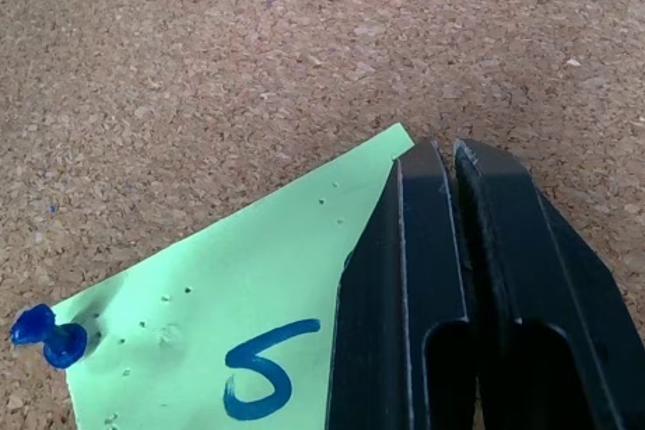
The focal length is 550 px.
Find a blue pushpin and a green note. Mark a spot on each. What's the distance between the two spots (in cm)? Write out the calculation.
Blue pushpin: at (65, 341), depth ≈ 9.5 cm
Green note: at (256, 273), depth ≈ 10.6 cm
Offset across the image ≈ 3.2 cm
Depth offset = 10.6 - 9.5 = 1.1 cm
Total distance = sqrt(offset across the image^2 + depth offset^2) = sqrt(3.2^2 + 1.1^2) = 3.4 cm
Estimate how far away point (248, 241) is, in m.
0.110
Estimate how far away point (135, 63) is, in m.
0.142
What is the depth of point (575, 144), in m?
0.122
